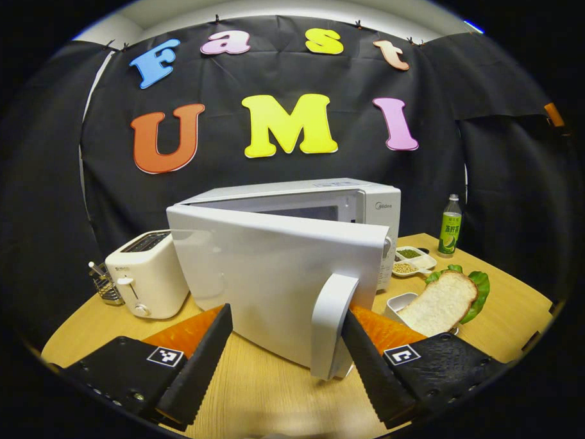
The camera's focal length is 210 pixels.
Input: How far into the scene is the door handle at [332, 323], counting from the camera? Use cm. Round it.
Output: About 12 cm.
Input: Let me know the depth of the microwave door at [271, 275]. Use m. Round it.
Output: About 0.17 m.
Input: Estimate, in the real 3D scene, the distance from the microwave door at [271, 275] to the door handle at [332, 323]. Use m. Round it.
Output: About 0.08 m.
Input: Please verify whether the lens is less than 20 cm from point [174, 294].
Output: No.
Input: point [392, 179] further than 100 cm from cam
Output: No.
